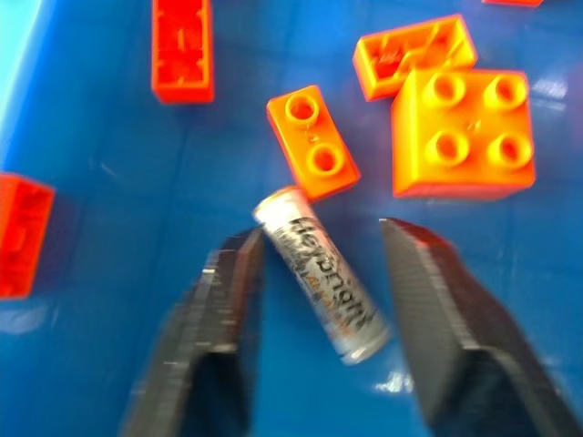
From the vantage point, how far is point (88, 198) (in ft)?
0.349

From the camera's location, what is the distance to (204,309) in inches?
2.84

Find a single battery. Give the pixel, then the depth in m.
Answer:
(320, 272), 0.092 m

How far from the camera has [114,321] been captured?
100 mm

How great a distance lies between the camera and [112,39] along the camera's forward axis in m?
0.114

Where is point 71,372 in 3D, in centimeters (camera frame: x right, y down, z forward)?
(-6.0, 4.2, 9.7)

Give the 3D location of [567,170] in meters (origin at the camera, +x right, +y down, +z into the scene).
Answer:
(0.086, -0.016, 0.112)

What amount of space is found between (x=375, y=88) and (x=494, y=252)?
0.196 ft

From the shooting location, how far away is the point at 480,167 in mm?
92

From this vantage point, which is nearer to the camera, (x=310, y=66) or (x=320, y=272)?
(x=320, y=272)

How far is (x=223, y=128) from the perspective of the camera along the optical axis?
0.112 metres

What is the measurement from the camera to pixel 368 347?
88mm

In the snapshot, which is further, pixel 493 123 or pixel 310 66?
pixel 310 66

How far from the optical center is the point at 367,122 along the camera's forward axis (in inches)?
4.45

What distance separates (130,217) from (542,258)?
12.2cm

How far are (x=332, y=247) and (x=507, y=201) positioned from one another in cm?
5.8

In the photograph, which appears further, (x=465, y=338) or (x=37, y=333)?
(x=37, y=333)

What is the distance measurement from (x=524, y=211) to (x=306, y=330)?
75mm
